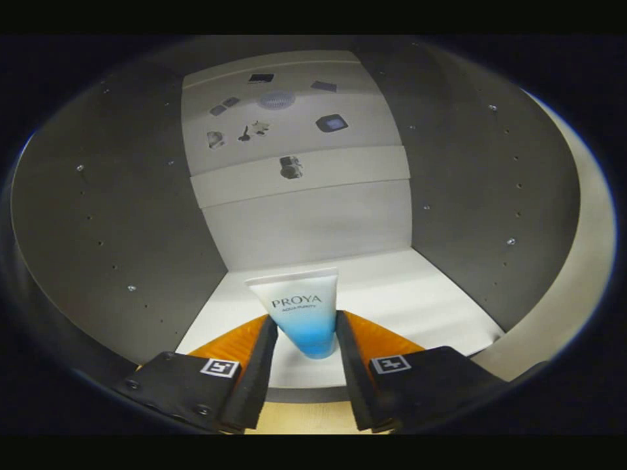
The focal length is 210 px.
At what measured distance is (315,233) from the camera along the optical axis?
40.3cm

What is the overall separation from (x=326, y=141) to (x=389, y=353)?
1.194ft

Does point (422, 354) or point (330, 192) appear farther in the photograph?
point (330, 192)

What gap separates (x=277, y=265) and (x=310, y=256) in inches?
2.82

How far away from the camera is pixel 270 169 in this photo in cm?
35.7

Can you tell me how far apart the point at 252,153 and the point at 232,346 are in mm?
356

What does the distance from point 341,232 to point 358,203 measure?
0.229 feet

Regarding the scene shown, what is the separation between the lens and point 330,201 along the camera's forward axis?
37.9 centimetres

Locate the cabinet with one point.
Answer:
(403, 288)

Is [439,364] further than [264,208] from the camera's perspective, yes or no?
No

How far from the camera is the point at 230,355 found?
0.266ft

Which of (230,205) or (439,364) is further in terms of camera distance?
(230,205)

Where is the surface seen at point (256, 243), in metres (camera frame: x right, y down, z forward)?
(-0.112, 0.019, 0.410)

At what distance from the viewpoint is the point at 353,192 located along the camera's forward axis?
372 millimetres

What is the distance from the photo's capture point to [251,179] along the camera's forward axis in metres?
0.361

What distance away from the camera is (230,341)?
0.096m

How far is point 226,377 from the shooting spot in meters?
0.058

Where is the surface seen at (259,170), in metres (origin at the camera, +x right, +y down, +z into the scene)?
(-0.094, -0.132, 0.356)
